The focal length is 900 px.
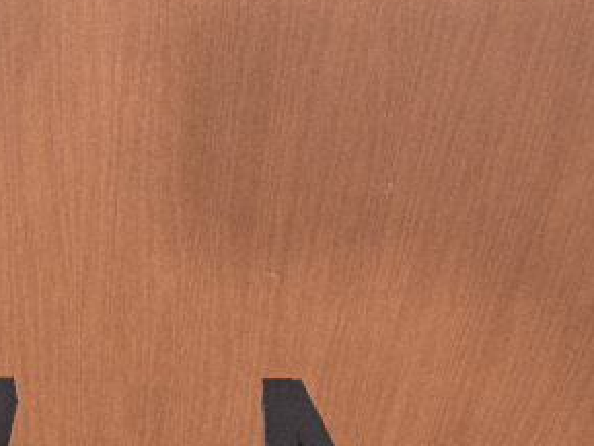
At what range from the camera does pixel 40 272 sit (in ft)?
1.17

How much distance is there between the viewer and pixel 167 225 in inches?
13.82

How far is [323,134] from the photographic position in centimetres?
33.4

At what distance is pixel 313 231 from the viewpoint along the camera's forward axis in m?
0.36
